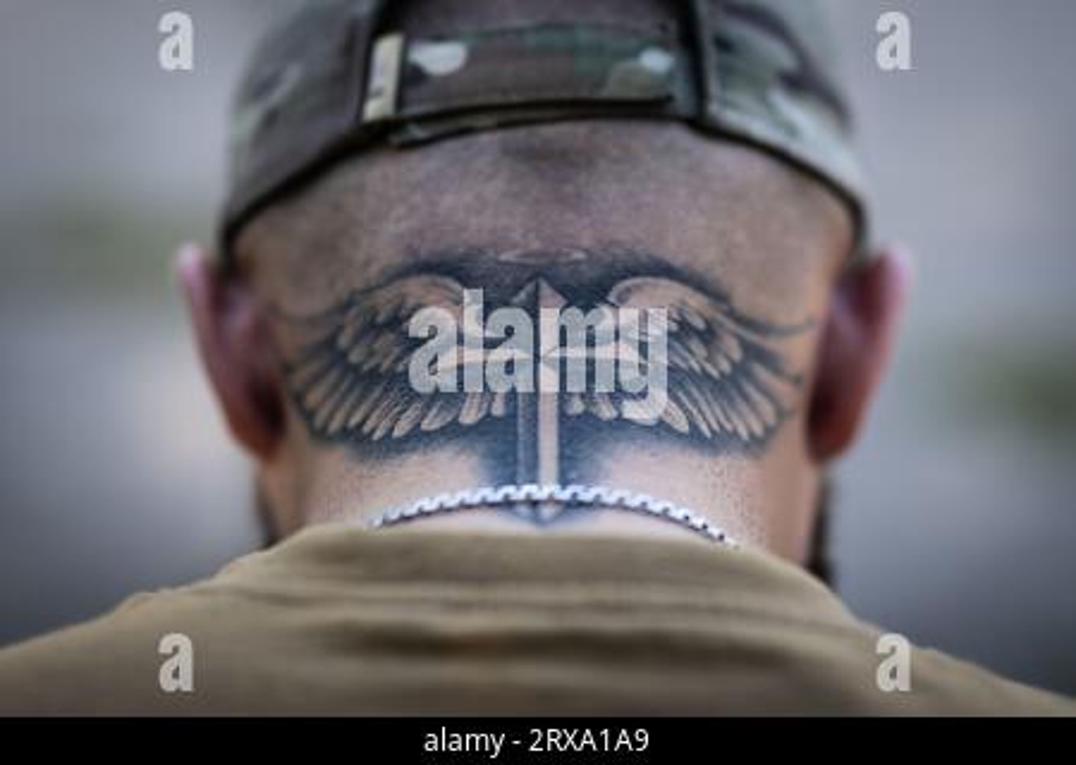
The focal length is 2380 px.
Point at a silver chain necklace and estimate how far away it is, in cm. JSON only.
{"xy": [553, 498], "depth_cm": 69.4}
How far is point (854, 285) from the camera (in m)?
0.872
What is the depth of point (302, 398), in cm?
79.4
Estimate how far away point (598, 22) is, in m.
0.807
